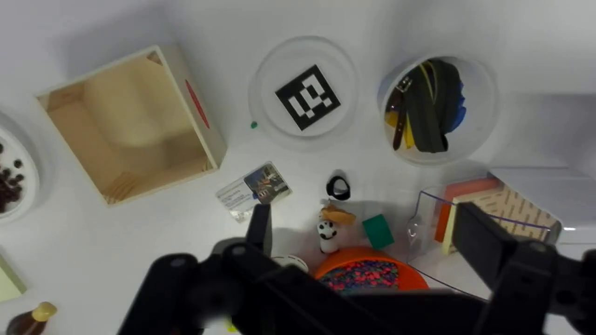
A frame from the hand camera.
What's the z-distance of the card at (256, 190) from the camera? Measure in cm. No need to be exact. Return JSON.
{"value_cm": 44}
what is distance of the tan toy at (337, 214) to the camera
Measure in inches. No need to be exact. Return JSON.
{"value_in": 17}
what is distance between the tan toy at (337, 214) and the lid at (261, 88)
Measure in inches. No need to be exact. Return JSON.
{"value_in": 7}
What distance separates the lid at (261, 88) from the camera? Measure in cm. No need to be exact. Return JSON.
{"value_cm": 38}
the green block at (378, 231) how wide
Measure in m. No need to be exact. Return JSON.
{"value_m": 0.03}
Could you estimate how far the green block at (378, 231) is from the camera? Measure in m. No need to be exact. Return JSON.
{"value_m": 0.44}
